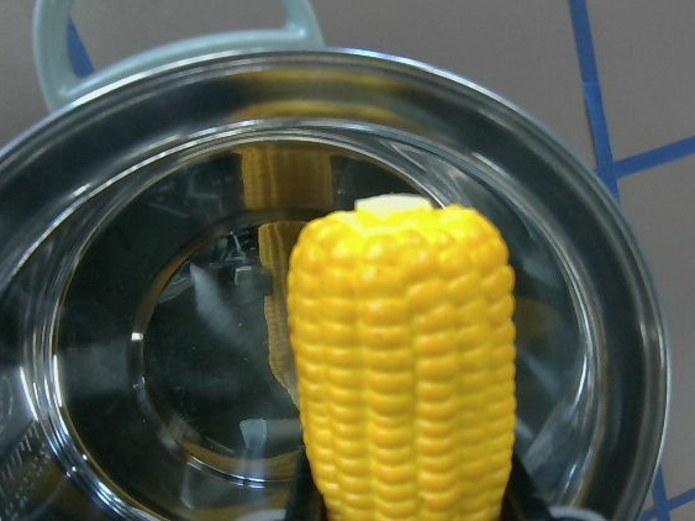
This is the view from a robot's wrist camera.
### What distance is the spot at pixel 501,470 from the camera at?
13cm

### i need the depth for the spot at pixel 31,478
21cm

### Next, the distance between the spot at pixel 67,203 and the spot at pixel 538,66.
24cm

